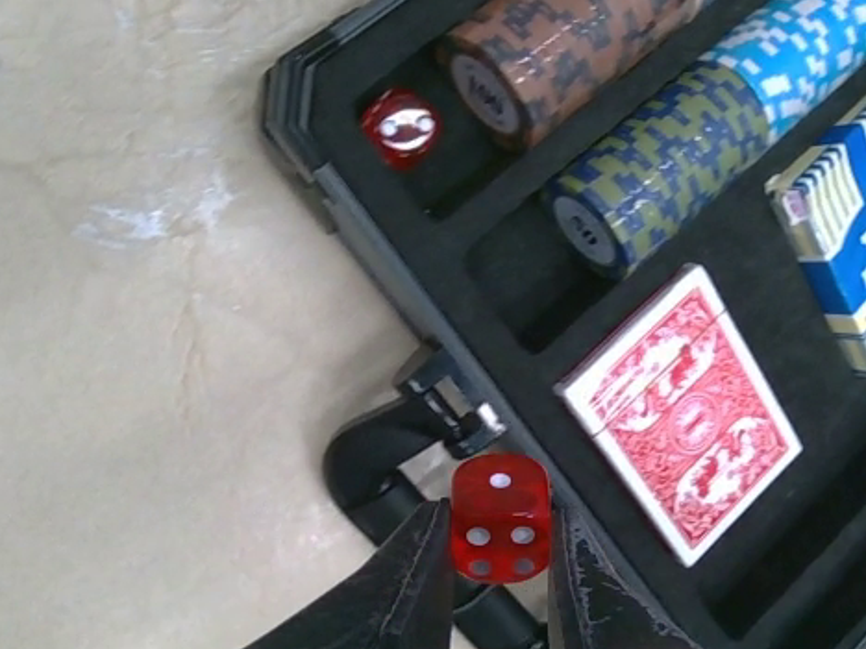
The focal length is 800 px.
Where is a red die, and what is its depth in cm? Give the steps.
Position in the image: (496, 481)
Opposite edges: (500, 455), (500, 583)
Size in pixels = 583 - 455 = 128 px
Real size ~ 2.3 cm
Depth = focal length * real size / size in pixels = 800 * 2.3 / 128 = 14.4 cm
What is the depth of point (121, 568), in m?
0.26
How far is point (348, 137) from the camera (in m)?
0.21
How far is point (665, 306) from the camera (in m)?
0.27
